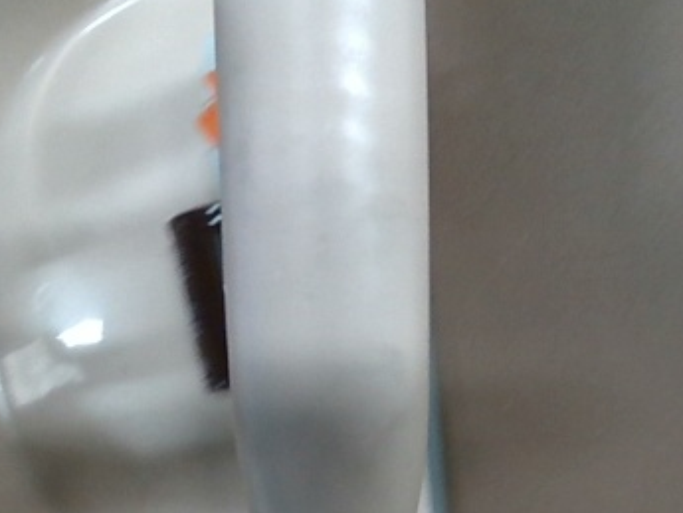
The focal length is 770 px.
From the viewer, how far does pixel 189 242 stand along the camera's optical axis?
25.0 cm

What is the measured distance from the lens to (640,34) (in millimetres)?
210

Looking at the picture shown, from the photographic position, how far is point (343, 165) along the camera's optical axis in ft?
0.434

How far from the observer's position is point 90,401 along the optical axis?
0.262 metres

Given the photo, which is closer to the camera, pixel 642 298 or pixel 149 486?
pixel 642 298

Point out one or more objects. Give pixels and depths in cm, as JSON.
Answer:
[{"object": "brush", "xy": [323, 208], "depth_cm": 13.3}]

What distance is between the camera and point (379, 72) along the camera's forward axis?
5.25 inches

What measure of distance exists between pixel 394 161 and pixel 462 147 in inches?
3.78

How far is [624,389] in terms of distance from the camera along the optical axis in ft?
0.692

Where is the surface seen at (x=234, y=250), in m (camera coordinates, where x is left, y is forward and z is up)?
(0.019, 0.140, 0.001)

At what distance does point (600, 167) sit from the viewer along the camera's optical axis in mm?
214

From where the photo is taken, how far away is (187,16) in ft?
0.828

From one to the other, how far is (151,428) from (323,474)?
0.134 m

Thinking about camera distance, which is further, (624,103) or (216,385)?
(216,385)

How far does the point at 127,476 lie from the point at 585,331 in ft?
0.517

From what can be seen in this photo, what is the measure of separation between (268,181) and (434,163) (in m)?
0.105

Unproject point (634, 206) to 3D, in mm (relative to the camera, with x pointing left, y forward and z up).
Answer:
(-81, 210, 14)

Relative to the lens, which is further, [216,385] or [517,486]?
[216,385]
